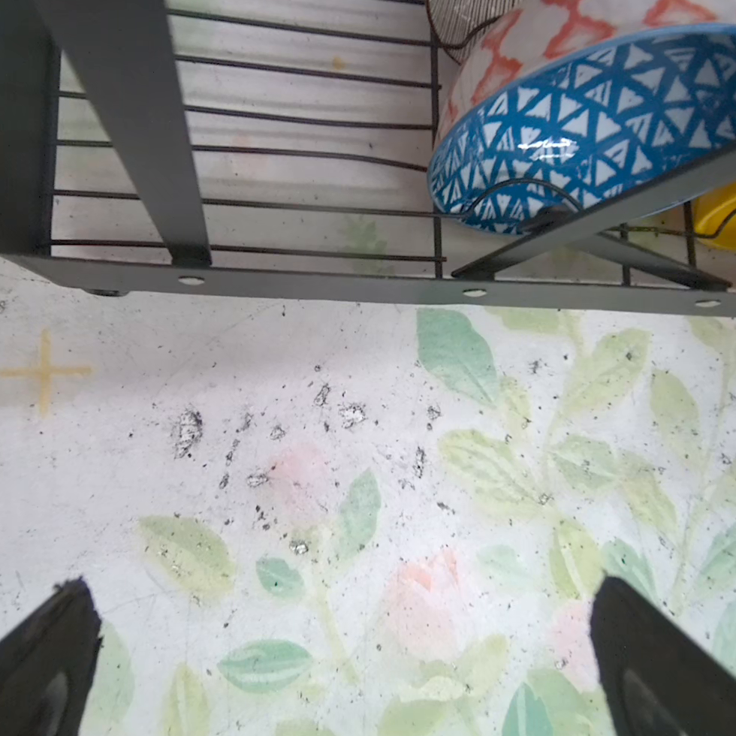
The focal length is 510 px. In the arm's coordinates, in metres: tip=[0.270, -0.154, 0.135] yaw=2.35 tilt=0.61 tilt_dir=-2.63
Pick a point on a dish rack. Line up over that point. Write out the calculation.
Dish rack: pixel (257, 104)
Going straight down, the gripper lands at: (290, 491)
Gap right in the image ~ -0.016 m
Gap up in the image ~ 0.158 m
Image right, in the arm's axes = (cos(yaw), sin(yaw)) = (cos(2.35), sin(2.35)) = (-0.703, 0.711)
Image up, in the arm's axes = (-sin(yaw), cos(yaw)) = (-0.711, -0.703)
Move = gap right * image right + gap up * image up = -0.016 * (-0.703, 0.711) + 0.158 * (-0.711, -0.703) = (-0.101, -0.122) m
New position = tip + move = (0.270, -0.154) + (-0.101, -0.122) = (0.169, -0.276) m
Distance to move = sqrt((-0.101)**2 + (-0.122)**2) = 0.158 m
Lined up before moving (within 0.02 m)? 0.158 >= 0.02, so no
